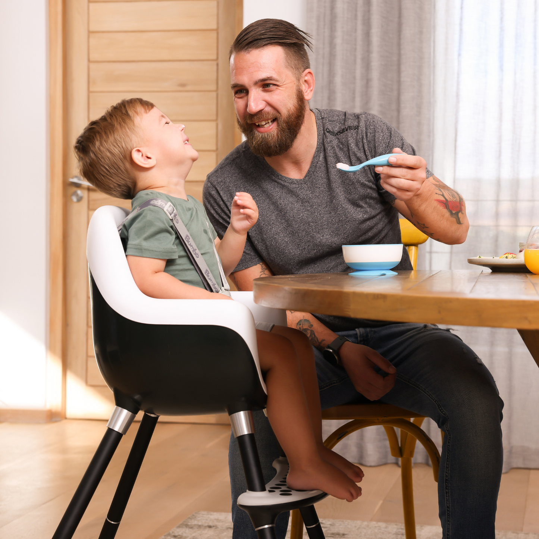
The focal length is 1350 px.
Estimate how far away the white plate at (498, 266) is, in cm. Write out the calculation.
Endpoints: (468, 263), (525, 264)
Physical size ~ 10.6 cm
Apparent size = sqrt((525 - 468)**2 + (264 - 263)**2) = 57 px
Distance = focal length * physical size / apparent size = 1350 * 10.6 / 57 = 251.1 cm
